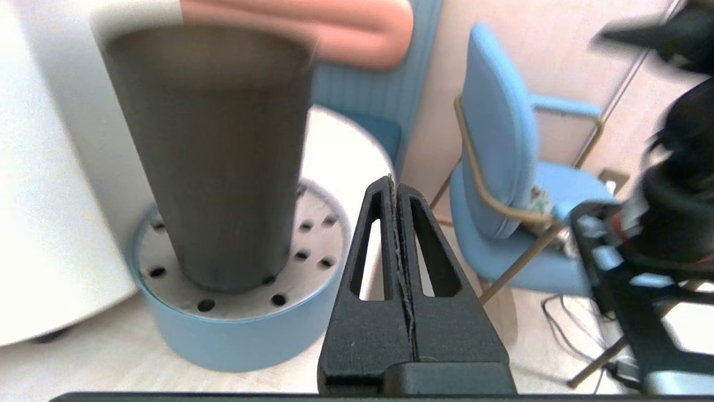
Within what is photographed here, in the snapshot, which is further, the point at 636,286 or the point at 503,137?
the point at 503,137

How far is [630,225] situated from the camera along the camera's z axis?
1.278ft

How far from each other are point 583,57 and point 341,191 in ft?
3.424

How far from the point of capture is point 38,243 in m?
0.178

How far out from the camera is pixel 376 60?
1.087 m

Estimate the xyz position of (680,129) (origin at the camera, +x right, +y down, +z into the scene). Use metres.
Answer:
(0.272, -0.065, 0.306)

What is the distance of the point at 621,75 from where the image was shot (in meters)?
1.065

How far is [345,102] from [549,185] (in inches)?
27.02

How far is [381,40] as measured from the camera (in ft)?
3.452

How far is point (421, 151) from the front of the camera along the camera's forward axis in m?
1.321

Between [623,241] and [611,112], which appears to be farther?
[611,112]

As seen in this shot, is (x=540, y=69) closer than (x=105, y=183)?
No

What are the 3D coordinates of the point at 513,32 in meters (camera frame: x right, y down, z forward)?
(0.446, -0.503, 1.046)

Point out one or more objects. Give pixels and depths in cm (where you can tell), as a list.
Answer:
- cup (211, 156)
- tray (235, 340): 20.5 cm

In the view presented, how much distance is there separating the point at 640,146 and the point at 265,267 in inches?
54.11

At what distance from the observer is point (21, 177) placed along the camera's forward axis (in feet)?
0.515

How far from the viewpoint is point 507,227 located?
2.295 ft

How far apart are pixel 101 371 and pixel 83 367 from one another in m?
0.012
